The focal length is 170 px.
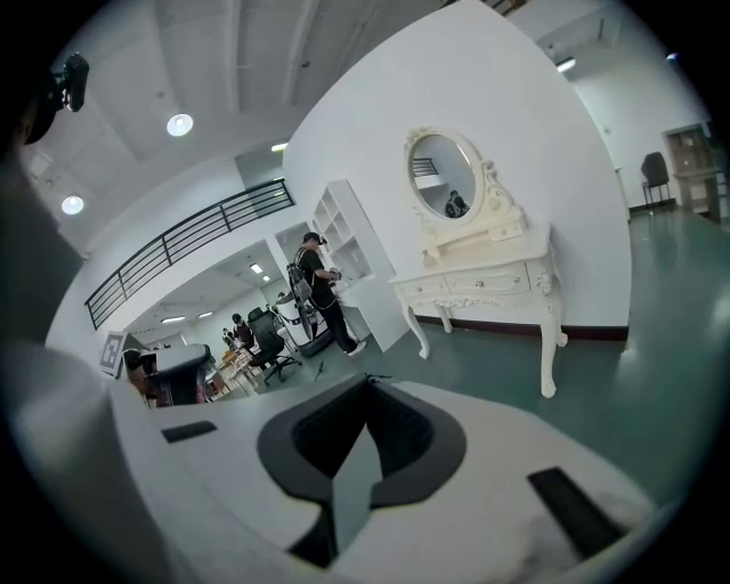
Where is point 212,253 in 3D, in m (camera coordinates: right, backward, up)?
(-3.161, -2.824, 0.695)

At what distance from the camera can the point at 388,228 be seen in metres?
1.662

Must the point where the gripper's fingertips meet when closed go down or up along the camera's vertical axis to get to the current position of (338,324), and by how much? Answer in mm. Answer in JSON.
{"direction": "down", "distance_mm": 395}

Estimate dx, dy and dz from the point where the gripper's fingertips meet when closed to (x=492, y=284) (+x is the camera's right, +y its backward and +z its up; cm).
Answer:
(53.8, -52.6, 6.5)

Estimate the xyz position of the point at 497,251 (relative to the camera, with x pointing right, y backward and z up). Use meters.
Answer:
(0.593, -0.657, 0.162)

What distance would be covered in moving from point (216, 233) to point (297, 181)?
2.071 metres

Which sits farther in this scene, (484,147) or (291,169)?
(291,169)

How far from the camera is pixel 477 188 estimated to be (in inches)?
31.58

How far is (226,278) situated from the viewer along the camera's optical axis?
3.951m

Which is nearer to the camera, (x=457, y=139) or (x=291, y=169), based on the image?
(x=457, y=139)

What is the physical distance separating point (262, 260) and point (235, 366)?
9.795 feet

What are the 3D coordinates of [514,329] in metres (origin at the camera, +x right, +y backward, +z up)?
(1.127, -1.047, -0.315)

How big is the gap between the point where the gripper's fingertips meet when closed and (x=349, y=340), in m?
2.092

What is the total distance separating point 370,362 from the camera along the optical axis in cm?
177.4

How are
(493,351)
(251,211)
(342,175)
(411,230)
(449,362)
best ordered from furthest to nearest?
(251,211) → (342,175) → (411,230) → (449,362) → (493,351)

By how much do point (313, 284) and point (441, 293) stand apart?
1.367 meters

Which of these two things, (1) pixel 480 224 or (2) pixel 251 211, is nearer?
(1) pixel 480 224

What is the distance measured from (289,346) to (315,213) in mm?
2594

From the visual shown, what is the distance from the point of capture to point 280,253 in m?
3.375

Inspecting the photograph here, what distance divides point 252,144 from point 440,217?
4974 mm

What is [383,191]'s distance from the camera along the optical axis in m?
1.426

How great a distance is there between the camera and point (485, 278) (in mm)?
650

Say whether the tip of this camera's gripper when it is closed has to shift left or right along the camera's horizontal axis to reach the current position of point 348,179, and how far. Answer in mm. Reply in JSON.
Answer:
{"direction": "left", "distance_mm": 191}

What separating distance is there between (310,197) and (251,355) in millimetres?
2853

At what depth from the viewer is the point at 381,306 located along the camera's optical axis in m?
1.851

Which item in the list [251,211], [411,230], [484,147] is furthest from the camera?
[251,211]

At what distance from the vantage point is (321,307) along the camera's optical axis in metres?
1.939
